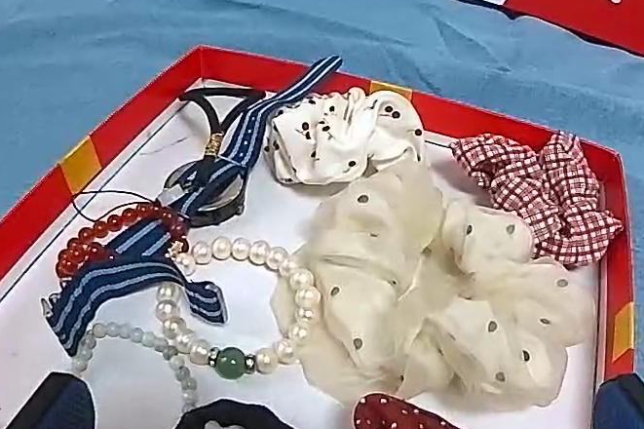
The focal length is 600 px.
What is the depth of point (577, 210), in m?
0.264
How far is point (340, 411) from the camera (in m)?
0.205
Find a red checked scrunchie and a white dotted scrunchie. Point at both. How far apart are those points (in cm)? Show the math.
Red checked scrunchie: pixel (541, 182), depth: about 27.1 cm
White dotted scrunchie: pixel (341, 137), depth: about 26.7 cm
Offset in the image plane: about 9.6 cm
Depth offset = 27.1 - 26.7 = 0.4 cm
Distance = sqrt(offset in the image plane^2 + depth offset^2) = sqrt(9.6^2 + 0.4^2) = 9.6 cm
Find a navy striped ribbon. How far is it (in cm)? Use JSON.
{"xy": [144, 273], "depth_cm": 23.4}
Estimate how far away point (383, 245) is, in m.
0.225
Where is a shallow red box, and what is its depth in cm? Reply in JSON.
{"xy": [618, 236], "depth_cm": 26.1}
